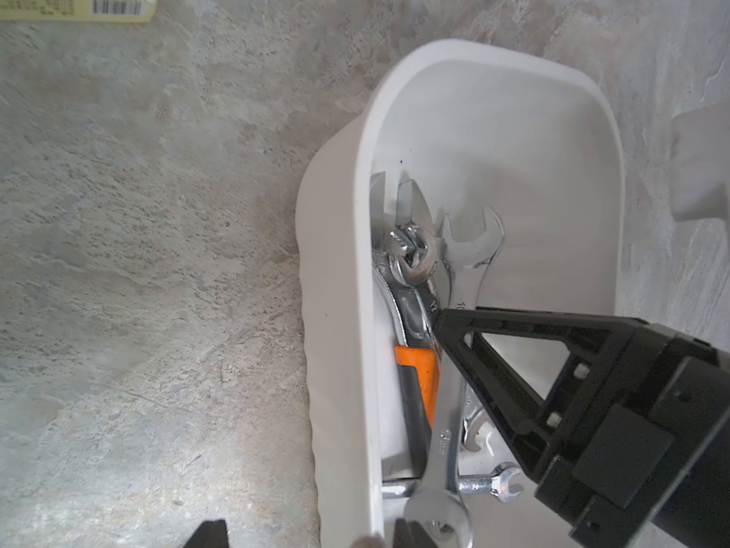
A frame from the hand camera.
**How much does the wrist need to advance for the fingertips to be even with the white rounded plastic storage box seen at (485, 122)? No need to be exact.**
Roughly 129 mm

**how far the wrench seen at (436, 506) from gripper fingers
No need to be exact.**
Roughly 140 mm

**How far is the white rounded plastic storage box seen at (485, 122) displaced sideways from the gripper fingers? No need to be exact.**
76 mm to the right

**To aim at the white rounded plastic storage box seen at (485, 122), must I shift up or down in what my camera sees?**
Up

